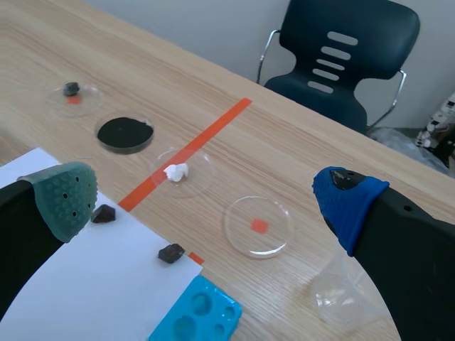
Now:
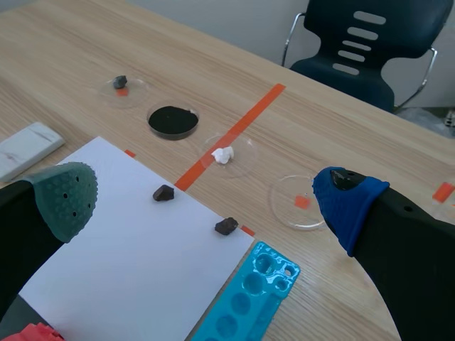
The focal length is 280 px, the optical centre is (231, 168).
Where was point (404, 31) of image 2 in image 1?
[374, 53]
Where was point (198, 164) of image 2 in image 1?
[148, 181]
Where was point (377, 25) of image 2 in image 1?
[349, 45]
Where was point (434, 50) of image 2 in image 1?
[403, 72]
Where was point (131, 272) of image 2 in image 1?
[52, 308]
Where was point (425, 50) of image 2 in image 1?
[395, 72]
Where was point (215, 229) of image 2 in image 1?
[158, 256]
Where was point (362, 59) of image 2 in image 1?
[336, 78]
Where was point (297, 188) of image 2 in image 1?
[255, 210]
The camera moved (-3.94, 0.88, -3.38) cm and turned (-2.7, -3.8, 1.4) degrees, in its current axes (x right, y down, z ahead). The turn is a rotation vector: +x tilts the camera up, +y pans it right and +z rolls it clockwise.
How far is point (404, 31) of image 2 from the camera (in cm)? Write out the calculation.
In image 1: (374, 53)
Lens distortion: small
Corrected for the turn = (374, 53) rotated by (2.7, 3.8, -1.4) degrees = (398, 29)
Disparity in x = 398 - 404 = -6 px, too small to triangulate
Estimated depth: about 94.9 cm
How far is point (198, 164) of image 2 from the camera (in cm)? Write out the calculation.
In image 1: (148, 181)
Lens distortion: small
Corrected for the turn = (148, 181) rotated by (2.7, 3.8, -1.4) degrees = (168, 169)
Disparity in x = 168 - 198 = -30 px
Pixels from centre = 168 - 231 = -63 px
Depth = (focal length * move right - pixels from centre * move ahead) / disparity = (280 * (-3.94) - (-63) * (-3.38)) / (-30) = (-1103.2 - 212.94) / (-30) = -1316.14 / (-30) = 43.9 cm
